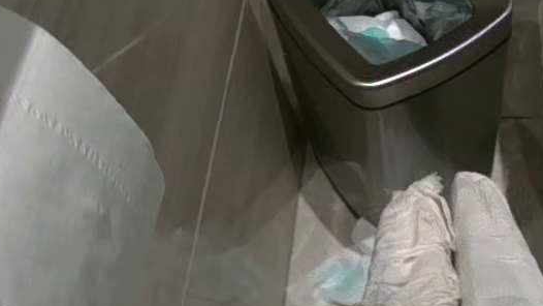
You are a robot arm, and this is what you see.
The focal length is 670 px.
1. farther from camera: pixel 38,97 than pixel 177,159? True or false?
False
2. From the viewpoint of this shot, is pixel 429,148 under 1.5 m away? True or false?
True
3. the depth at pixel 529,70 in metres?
0.89 m
